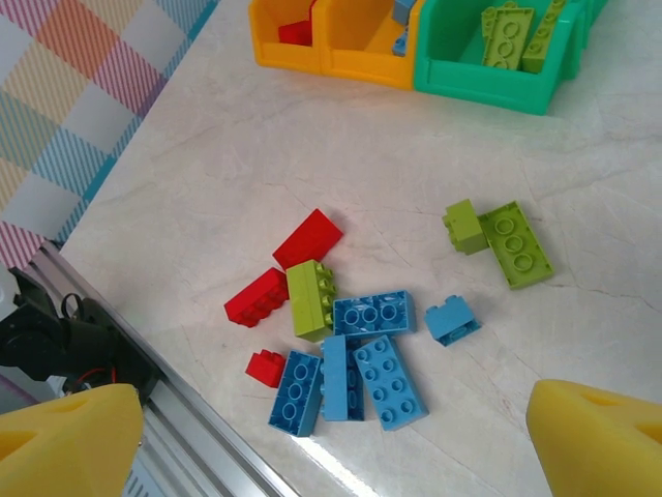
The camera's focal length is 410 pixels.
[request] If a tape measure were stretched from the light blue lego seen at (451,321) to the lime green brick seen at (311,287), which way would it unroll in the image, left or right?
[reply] left
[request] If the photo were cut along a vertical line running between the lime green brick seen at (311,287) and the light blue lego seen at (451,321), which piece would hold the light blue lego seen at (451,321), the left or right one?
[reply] right
